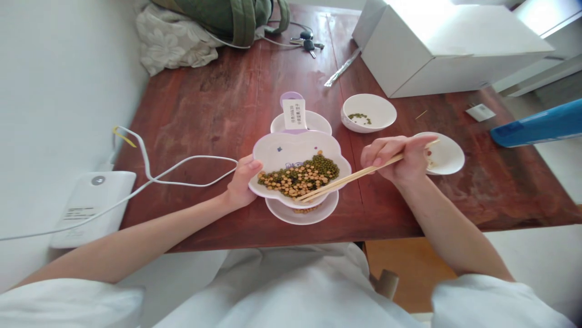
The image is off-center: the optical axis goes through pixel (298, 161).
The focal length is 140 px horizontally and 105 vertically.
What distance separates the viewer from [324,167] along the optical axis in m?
0.234

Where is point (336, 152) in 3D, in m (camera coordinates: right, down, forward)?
(0.055, -0.018, 0.207)

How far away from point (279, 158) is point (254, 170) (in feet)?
0.206

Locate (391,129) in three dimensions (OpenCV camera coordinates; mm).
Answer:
(235, -108, 364)

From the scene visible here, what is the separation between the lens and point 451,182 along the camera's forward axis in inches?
13.10

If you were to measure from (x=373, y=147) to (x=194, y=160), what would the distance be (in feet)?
1.070

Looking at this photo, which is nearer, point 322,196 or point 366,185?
point 322,196

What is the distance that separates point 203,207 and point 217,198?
0.024 meters

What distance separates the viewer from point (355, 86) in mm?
408

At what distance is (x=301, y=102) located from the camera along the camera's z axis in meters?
0.187

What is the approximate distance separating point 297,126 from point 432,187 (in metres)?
0.240

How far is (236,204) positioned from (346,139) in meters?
0.290

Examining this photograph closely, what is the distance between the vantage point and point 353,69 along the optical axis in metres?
0.427

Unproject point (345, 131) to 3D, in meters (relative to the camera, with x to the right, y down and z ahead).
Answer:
(0.116, -0.098, 0.353)

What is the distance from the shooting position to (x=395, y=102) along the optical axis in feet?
1.306

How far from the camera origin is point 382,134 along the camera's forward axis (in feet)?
1.168

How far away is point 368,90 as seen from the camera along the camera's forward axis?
0.407 meters

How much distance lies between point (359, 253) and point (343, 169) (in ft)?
1.355

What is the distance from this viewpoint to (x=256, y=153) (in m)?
0.188
